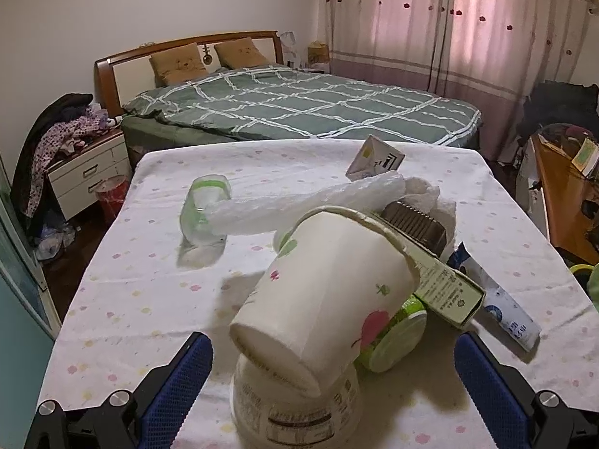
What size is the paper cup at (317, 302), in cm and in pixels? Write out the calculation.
Real span ≈ 9.9 cm
Edges: (263, 369), (382, 224)
Span in pixels = √((382 − 263)² + (369 − 224)²) = 188 px
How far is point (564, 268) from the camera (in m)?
0.313
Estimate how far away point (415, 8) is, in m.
2.163
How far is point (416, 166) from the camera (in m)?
0.471
